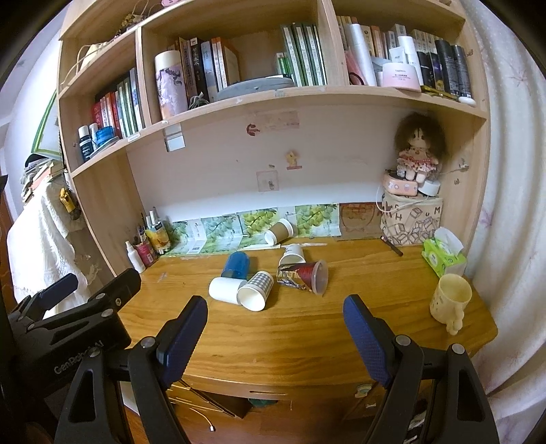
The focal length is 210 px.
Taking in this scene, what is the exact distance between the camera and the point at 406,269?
0.506 m

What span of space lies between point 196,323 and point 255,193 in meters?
0.642

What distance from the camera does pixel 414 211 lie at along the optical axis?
0.530 meters

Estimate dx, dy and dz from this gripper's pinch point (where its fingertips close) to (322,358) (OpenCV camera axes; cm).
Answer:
(8.5, 18.8, 21.6)

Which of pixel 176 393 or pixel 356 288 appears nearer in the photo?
pixel 356 288

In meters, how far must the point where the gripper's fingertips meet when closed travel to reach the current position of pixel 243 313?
0.380

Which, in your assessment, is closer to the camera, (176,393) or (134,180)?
(176,393)

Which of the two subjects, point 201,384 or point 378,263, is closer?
point 201,384

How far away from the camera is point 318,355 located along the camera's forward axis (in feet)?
1.160

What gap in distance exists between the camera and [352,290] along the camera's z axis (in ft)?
1.594

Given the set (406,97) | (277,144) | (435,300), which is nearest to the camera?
(406,97)

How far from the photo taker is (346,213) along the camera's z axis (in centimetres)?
71.3

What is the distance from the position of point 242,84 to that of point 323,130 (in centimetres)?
32.5

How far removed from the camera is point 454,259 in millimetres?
405

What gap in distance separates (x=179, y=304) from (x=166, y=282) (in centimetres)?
13.3

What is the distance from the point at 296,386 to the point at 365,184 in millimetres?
623

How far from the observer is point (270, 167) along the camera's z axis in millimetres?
654

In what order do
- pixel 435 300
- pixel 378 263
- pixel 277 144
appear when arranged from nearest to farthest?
pixel 435 300 → pixel 378 263 → pixel 277 144

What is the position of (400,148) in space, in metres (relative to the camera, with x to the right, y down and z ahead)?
(0.400, -0.296, 0.556)

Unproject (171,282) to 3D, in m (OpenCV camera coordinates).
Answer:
(-0.339, 0.137, 0.607)

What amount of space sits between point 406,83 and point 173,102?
452 millimetres

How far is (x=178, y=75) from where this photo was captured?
30.9cm

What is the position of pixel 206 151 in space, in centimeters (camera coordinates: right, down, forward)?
(-23.8, -29.5, 63.6)

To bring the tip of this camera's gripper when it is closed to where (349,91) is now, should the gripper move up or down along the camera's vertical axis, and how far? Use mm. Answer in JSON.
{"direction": "up", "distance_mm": 292}

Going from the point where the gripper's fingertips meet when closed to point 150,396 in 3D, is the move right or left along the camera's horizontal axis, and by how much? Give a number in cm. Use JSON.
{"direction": "left", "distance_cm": 4.1}

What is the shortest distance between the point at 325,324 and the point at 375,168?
51.6 cm

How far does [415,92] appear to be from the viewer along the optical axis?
25.6cm
